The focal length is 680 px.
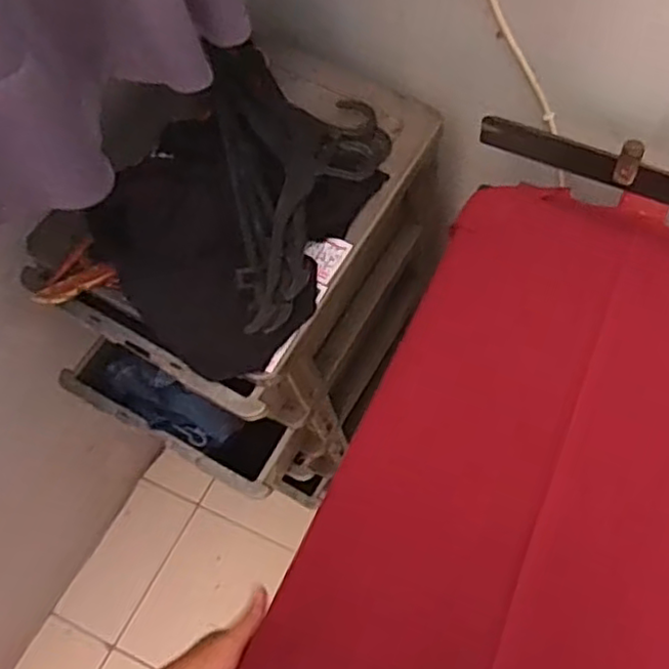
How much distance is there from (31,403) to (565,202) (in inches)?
42.48

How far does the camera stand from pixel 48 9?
52.4cm

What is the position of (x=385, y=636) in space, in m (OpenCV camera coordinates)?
(0.049, 0.265, 0.601)

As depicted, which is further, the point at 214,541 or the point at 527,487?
the point at 214,541

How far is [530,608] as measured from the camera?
58.4cm

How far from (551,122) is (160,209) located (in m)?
0.539

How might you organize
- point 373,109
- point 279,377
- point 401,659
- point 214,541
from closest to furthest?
point 401,659 < point 279,377 < point 373,109 < point 214,541

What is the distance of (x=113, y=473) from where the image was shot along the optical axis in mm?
1628

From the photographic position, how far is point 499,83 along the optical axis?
0.936 meters

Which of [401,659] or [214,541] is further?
[214,541]

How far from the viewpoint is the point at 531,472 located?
0.645 metres

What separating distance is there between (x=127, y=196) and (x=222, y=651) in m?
0.502

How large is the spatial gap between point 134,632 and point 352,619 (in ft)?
3.720

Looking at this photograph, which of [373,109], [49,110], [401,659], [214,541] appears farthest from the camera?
[214,541]

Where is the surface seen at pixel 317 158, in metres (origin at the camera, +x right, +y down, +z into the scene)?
(-0.015, -0.222, 0.871)

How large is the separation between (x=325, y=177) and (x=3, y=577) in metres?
1.172

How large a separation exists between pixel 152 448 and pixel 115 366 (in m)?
0.629

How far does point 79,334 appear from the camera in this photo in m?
1.401

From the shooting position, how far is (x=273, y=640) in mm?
627

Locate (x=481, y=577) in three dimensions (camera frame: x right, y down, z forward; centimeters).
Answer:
(13.6, 22.0, 60.6)

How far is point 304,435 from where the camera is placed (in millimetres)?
1217

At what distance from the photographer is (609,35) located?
2.511 feet

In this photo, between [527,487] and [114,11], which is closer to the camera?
[114,11]
